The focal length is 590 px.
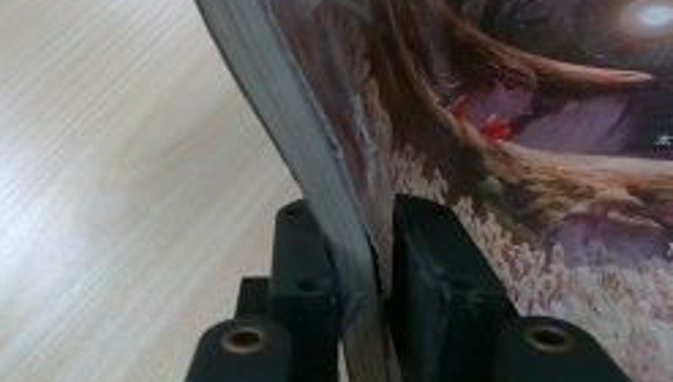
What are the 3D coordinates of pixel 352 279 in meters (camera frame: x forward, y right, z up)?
(0.090, 0.002, -0.013)

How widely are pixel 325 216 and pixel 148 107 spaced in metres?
0.185

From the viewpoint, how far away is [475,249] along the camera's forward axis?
0.284ft

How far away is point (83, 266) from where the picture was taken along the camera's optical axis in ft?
0.667

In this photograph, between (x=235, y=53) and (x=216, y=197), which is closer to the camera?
(x=235, y=53)

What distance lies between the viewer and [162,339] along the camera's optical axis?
175 mm

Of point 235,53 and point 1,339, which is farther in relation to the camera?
point 1,339

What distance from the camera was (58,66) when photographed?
293 millimetres

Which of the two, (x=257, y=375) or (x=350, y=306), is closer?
(x=257, y=375)

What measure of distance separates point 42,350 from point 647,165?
0.186 metres

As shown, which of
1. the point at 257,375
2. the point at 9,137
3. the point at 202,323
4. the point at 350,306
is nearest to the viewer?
the point at 257,375

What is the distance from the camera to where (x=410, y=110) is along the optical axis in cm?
18.0

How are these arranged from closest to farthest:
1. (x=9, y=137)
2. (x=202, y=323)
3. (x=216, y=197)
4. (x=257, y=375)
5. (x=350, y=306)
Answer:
(x=257, y=375) → (x=350, y=306) → (x=202, y=323) → (x=216, y=197) → (x=9, y=137)

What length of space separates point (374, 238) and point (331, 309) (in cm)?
1.8

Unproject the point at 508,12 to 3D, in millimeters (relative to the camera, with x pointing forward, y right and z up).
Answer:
(206, 58, 61)

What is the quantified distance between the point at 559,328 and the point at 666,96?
0.407ft

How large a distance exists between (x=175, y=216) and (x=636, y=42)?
0.519 feet

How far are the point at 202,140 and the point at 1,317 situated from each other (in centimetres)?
9.5

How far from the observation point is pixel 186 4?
0.293 metres

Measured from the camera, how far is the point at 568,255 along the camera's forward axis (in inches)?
5.56

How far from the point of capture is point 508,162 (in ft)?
0.557

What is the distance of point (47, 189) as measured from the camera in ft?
0.772

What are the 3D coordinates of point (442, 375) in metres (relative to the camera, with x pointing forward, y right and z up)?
(0.077, 0.014, -0.024)
